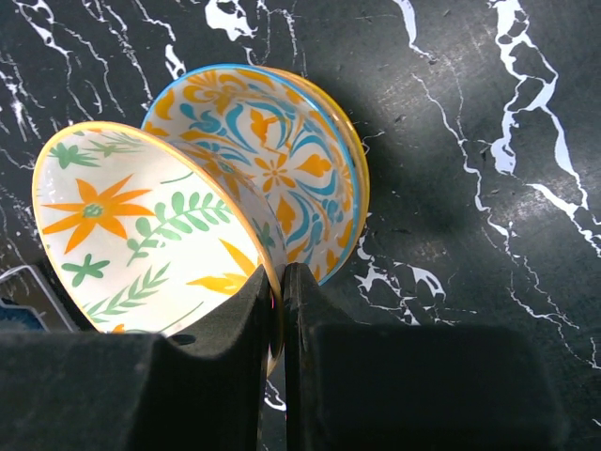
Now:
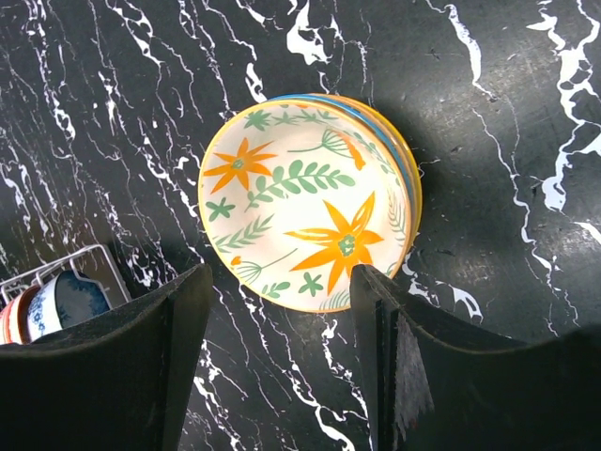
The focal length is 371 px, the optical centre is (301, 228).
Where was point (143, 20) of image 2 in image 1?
[40, 4]
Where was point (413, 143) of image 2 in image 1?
[354, 116]
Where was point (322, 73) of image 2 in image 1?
[249, 49]
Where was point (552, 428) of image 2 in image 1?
on the gripper
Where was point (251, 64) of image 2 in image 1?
[169, 45]
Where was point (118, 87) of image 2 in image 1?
[23, 85]
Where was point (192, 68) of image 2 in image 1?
[104, 55]
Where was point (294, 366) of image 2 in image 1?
hidden
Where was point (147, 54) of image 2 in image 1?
[51, 43]
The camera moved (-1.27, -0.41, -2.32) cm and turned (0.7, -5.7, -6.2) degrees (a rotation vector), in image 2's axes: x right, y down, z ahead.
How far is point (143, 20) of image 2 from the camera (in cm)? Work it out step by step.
Match in image 1: (40, 4)
Lens distortion: small
Without the rotation = (40, 4) rotated by (-0.7, 5.7, 6.2) degrees = (116, 0)
Parallax in x = 116 - 143 = -27 px
Pixels from centre = 116 - 301 = -185 px
Depth = (focal length * move right - pixels from centre * move ahead) / parallax = (371 * (-1.27) - (-185) * (-2.32)) / (-27) = (-471.17 - 429.2) / (-27) = -900.37 / (-27) = 33.3 cm
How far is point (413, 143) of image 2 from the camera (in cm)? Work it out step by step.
Match in image 1: (354, 116)
Lens distortion: small
Without the rotation = (354, 116) rotated by (-0.7, 5.7, 6.2) degrees = (404, 127)
Parallax in y = 127 - 143 = -16 px
Pixels from centre = 127 - 228 = -101 px
Depth = (focal length * move down - pixels from centre * move ahead) / parallax = (371 * (-0.41) - (-101) * (-2.32)) / (-16) = (-152.11 - 234.32) / (-16) = -386.43 / (-16) = 24.2 cm
